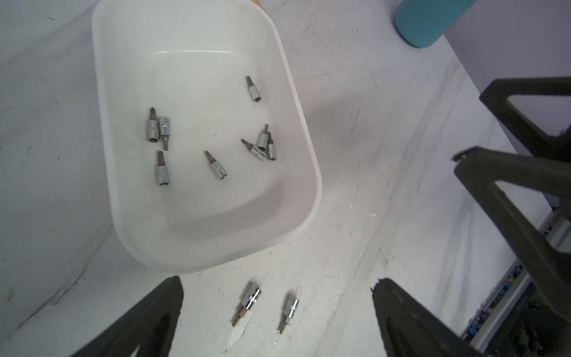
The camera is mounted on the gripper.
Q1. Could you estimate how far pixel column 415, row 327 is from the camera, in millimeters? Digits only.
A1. 68

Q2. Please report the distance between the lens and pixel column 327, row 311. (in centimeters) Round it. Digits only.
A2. 23

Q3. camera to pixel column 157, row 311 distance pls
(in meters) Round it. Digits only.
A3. 0.08

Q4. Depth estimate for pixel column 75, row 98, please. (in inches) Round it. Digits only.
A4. 8

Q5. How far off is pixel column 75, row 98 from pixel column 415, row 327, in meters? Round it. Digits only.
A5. 0.32

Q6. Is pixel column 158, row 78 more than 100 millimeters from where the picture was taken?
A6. yes

